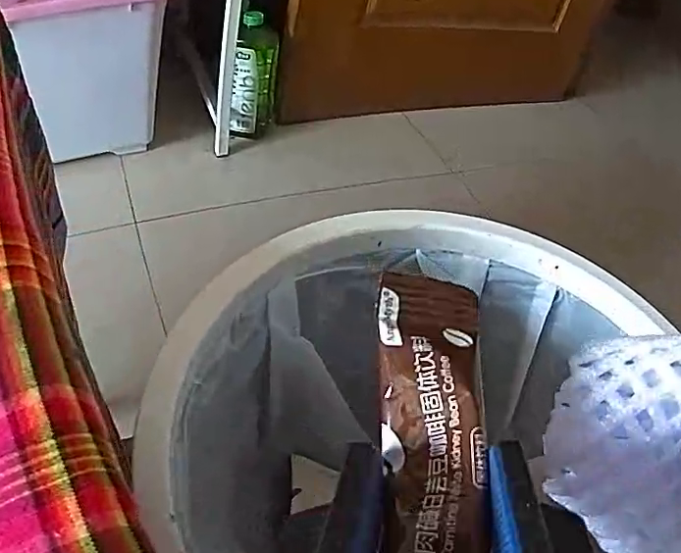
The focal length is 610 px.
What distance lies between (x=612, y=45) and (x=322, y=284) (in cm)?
208.2

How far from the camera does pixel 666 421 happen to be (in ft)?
0.415

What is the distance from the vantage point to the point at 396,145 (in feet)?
3.818

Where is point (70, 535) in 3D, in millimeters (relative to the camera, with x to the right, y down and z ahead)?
(-62, 56, 115)

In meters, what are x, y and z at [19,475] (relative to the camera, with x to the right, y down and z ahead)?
(-0.077, 0.045, 0.123)

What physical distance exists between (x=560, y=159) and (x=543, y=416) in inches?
42.18

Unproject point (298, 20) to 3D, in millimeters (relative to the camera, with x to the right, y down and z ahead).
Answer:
(-83, -444, 984)

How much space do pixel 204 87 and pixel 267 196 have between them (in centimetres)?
27.3

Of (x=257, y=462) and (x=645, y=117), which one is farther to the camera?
(x=645, y=117)

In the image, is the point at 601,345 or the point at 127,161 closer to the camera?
the point at 601,345

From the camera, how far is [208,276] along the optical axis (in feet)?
2.806

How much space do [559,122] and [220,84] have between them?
851 millimetres

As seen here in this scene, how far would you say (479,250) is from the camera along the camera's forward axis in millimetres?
277

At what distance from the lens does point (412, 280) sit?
0.148 metres

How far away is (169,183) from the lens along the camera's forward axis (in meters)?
0.978

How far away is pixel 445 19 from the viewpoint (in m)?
1.107

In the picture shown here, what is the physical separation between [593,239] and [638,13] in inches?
71.96

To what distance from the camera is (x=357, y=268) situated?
0.269m

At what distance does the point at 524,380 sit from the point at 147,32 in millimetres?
789

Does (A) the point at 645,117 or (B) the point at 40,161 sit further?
(A) the point at 645,117

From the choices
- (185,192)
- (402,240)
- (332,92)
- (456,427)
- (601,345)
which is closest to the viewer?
(456,427)

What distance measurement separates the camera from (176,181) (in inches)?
38.68

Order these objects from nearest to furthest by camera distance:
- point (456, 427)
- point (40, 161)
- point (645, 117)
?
point (456, 427), point (40, 161), point (645, 117)
